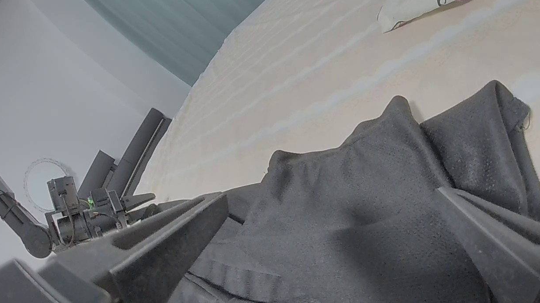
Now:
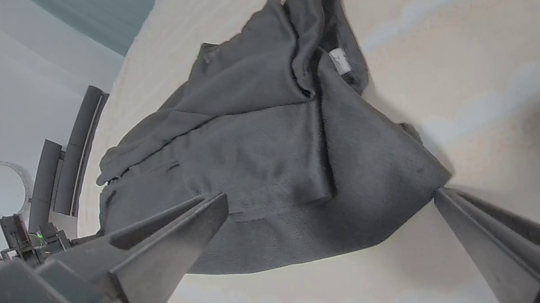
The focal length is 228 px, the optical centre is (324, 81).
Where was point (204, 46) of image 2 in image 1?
[280, 154]
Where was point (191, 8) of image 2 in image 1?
[261, 65]
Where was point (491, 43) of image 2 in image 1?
out of view
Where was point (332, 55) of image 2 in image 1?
hidden
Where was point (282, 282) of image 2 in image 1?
out of view
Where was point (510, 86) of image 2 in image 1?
out of view
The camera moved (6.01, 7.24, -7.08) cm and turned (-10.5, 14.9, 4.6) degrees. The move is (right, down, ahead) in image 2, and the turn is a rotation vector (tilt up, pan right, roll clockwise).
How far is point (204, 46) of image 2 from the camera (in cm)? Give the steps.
In image 1: (280, 154)
Lens distortion: too large to triangulate
Estimated depth ≈ 25.1 cm
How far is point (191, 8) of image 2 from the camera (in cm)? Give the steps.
In image 1: (261, 65)
Lens distortion: too large to triangulate
Estimated depth ≈ 47.3 cm
